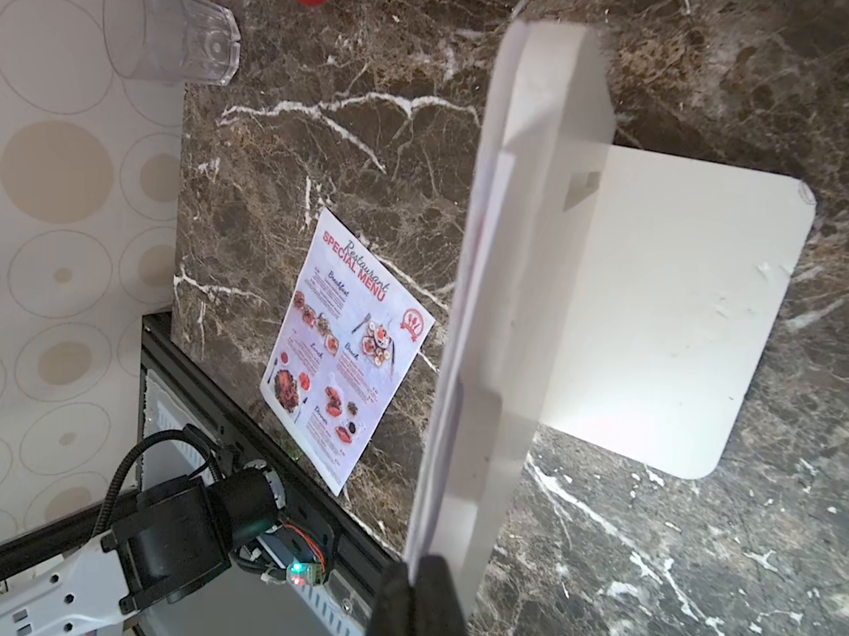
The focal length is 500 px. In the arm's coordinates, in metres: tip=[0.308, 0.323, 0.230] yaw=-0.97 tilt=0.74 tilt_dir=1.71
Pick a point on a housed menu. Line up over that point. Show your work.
Housed menu: pixel (464, 337)
Where the gripper would land: (673, 362)
Error right in the image ≈ 0.006 m (as if seen from straight overhead; perspective puts the point's pixel left of the landing spot)
Error up in the image ≈ 0.046 m
Image right, in the arm's axes = (cos(yaw), sin(yaw)) = (cos(-0.97), sin(-0.97)) = (0.565, -0.825)
Image up, in the arm's axes = (-sin(yaw), cos(yaw)) = (0.825, 0.565)
Move = error right · image right + error up · image up = 0.006 · (0.565, -0.825) + 0.046 · (0.825, 0.565) = (0.041, 0.021) m
Goal = tip + move = (0.308, 0.323) + (0.041, 0.021) = (0.349, 0.344) m
Distance to move = √(0.041² + 0.021²) = 0.046 m
Lined up before moving (within 0.02 m)? 0.046 ≥ 0.02, so no
